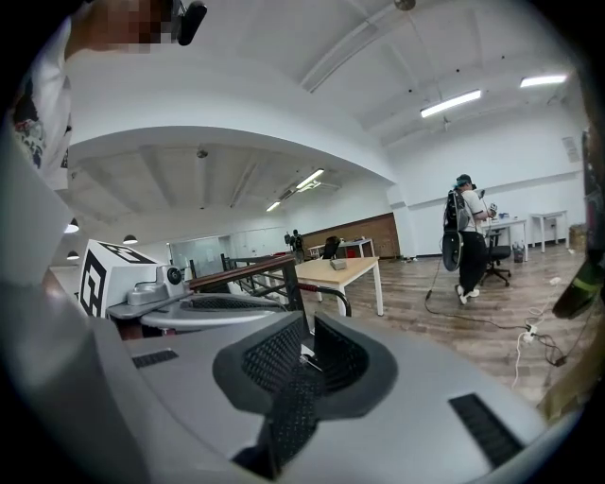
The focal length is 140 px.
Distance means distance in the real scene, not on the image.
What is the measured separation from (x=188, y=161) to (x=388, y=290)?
546.0 centimetres

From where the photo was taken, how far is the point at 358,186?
15.374ft

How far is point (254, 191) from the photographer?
549.9 cm

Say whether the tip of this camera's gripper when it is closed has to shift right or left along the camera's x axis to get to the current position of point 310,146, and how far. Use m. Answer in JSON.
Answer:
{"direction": "right", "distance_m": 0.092}

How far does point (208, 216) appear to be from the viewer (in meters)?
5.612

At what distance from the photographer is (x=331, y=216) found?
19.246ft

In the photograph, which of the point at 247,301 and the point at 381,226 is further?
the point at 381,226

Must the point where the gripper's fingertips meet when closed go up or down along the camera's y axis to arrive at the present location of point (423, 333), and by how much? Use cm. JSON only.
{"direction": "down", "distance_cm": 87.3}

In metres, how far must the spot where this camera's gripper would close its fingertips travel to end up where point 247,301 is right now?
0.057

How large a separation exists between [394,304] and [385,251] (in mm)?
3122

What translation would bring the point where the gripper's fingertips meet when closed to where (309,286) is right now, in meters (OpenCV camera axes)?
(0.046, 0.230, 0.754)

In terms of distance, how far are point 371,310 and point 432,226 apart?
327.6 cm

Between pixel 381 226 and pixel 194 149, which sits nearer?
pixel 194 149

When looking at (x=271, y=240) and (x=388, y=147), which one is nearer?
(x=388, y=147)

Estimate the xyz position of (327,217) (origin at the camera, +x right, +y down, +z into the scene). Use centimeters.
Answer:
(104.8, -102.3, 604.7)

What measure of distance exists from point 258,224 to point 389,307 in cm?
616.9

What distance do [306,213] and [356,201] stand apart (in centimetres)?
229.7

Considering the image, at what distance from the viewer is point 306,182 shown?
4370mm

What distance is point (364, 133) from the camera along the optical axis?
8.786 feet

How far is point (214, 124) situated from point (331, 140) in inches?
61.24

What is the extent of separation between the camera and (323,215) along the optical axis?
6.165 m

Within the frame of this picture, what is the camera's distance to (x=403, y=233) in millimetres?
3740

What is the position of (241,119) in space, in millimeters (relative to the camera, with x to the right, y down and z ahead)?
(-562, -1111, 998)

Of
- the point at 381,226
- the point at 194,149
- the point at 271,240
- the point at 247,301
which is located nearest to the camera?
the point at 247,301

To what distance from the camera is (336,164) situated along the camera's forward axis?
6.717 feet

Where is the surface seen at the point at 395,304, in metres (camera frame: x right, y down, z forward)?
(1.320, 0.908, 1.729)

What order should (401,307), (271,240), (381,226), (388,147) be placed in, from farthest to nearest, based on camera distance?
(271,240), (381,226), (388,147), (401,307)
